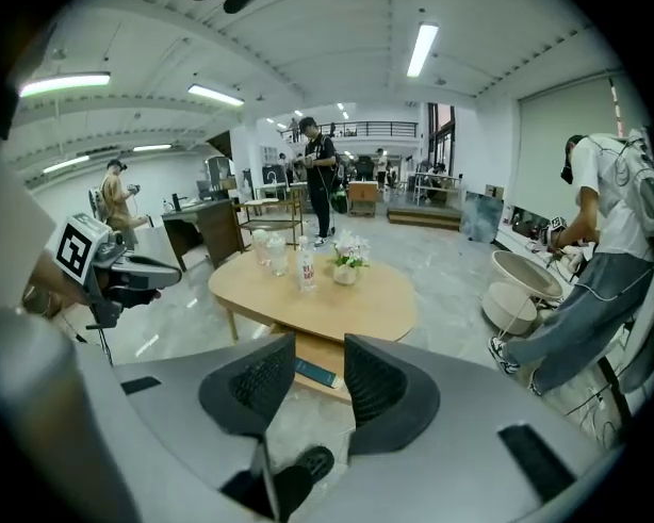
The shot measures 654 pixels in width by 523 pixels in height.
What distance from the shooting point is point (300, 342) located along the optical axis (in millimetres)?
548

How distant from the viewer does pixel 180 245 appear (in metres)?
1.505

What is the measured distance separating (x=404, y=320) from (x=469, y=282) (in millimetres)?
1414

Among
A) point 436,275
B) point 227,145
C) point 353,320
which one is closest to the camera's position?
point 353,320

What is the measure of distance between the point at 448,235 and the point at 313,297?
287.4 cm

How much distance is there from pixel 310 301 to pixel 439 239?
8.466 feet

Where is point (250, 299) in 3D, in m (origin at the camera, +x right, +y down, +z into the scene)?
(-0.303, 0.155, 0.596)

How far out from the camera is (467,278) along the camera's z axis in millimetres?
1369

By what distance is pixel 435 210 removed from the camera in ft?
10.048

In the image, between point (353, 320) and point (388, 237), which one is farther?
point (388, 237)

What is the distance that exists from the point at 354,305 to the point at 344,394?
0.293 metres

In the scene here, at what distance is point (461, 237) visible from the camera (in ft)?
7.793

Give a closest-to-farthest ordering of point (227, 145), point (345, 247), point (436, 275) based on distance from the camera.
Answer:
point (345, 247) < point (436, 275) < point (227, 145)

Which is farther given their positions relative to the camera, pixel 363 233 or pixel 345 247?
pixel 363 233

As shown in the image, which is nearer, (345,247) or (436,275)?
(345,247)

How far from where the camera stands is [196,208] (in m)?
1.183

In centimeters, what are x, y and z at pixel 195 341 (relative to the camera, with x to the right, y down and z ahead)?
(-89.1, 55.5, 84.3)

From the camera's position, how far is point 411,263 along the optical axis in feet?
5.501

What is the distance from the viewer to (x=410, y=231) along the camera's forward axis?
258.8cm

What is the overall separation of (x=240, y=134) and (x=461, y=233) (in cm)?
580.3

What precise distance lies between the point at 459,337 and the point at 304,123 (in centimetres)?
237.0

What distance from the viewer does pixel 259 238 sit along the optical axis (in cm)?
77.1

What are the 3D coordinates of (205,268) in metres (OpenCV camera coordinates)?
(-1.488, 0.100, 1.673)
